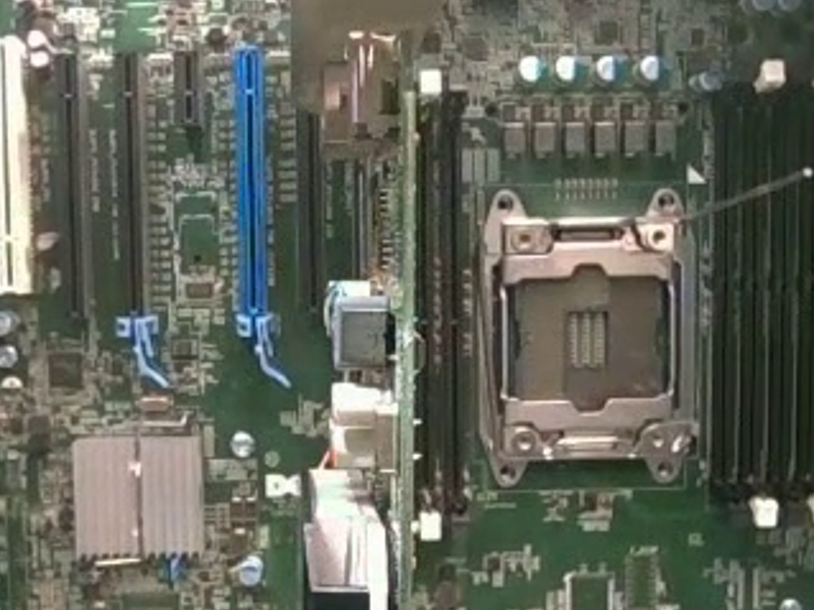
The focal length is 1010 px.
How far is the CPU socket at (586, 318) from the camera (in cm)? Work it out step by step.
Actual size: about 8.3 cm
Edge pixels: (585, 219), (589, 459)
Apparent size = sqrt((589 - 585)^2 + (459 - 219)^2) = 240 px
Depth = focal length * actual size / apparent size = 1010 * 8.3 / 240 = 34.9 cm
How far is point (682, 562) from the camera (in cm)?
35.8
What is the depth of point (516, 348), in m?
0.349
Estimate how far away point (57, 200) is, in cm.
34.8
